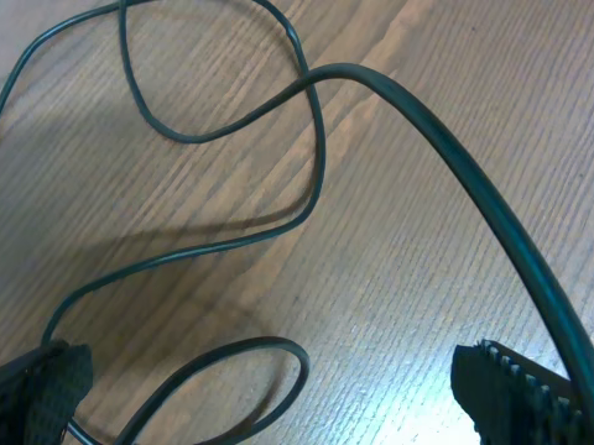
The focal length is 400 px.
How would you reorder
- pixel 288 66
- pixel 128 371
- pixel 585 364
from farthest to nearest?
1. pixel 288 66
2. pixel 128 371
3. pixel 585 364

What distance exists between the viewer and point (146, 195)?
0.241m

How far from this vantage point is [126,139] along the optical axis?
0.251 meters

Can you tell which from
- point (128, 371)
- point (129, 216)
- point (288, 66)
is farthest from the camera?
point (288, 66)

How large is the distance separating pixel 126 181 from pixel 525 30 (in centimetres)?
28.2

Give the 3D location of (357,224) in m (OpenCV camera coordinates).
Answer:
(0.035, 0.001, 0.240)

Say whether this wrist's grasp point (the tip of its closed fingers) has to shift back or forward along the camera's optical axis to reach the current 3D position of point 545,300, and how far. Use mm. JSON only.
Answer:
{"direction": "back", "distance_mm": 29}

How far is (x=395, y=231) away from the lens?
0.785 ft

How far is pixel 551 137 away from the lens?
0.846 ft

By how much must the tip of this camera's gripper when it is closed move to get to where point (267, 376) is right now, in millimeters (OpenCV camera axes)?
(-9, 49, 121)

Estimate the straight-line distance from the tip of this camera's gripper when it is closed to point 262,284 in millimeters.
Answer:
135

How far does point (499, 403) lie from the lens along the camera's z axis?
3.24 inches

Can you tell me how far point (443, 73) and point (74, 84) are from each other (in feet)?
0.805

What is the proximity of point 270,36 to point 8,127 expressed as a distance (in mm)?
185

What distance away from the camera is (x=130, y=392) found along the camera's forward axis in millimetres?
212

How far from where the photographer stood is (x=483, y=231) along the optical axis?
0.241m

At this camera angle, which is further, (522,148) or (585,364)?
(522,148)

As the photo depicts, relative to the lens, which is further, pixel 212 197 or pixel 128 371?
pixel 212 197

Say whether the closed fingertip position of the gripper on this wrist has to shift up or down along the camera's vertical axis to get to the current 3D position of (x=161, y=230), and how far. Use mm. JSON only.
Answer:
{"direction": "up", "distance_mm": 29}

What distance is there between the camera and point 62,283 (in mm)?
226

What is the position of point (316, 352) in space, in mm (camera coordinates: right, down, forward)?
(10, 71, 220)

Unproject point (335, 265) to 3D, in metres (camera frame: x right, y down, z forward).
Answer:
(0.022, 0.025, 0.233)

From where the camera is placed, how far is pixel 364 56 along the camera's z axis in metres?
0.271

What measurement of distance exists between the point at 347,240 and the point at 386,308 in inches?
1.73

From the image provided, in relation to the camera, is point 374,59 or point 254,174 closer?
point 254,174

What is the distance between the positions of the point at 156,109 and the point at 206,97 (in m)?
0.033
